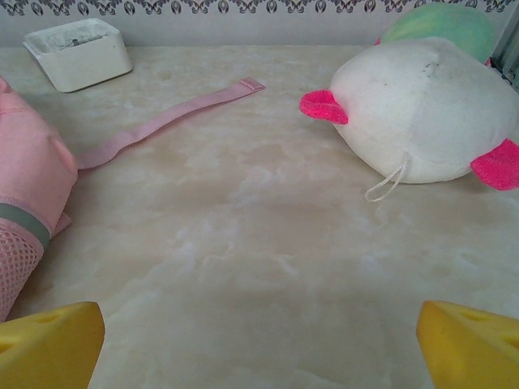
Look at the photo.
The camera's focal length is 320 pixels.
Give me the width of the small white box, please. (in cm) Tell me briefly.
Somewhere near 8.6 centimetres.
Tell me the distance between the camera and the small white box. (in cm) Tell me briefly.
Its depth is about 32.8 centimetres.
